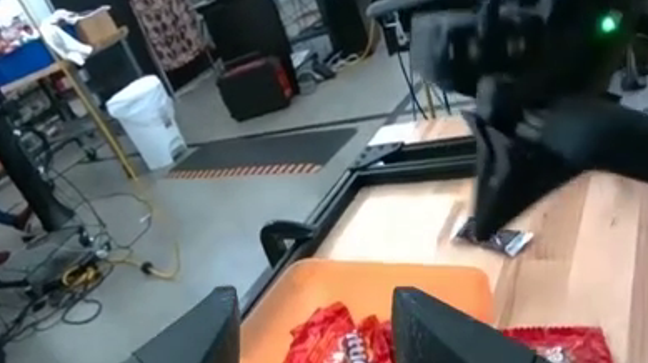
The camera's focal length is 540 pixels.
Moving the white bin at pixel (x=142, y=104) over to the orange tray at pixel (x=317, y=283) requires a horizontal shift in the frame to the right.
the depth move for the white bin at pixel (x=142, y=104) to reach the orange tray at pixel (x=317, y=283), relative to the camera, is closer
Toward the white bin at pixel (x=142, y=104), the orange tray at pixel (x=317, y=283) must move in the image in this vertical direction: up.
